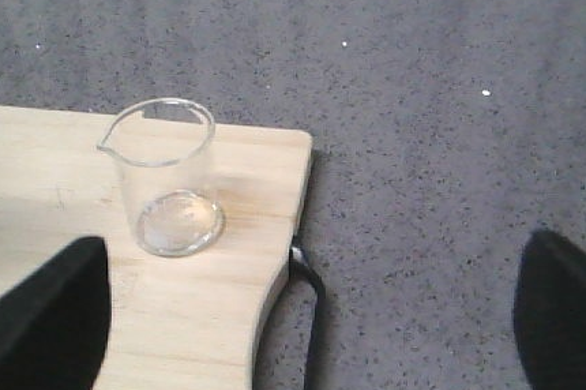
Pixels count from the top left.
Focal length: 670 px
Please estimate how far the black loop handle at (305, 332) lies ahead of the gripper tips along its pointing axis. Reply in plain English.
The black loop handle at (305, 332) lies ahead of the gripper tips, along the gripper axis, by 15.0 cm.
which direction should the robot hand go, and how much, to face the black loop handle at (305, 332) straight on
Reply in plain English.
Centering the claw on the black loop handle at (305, 332) means moving it 0.7 cm left and 13.6 cm down.
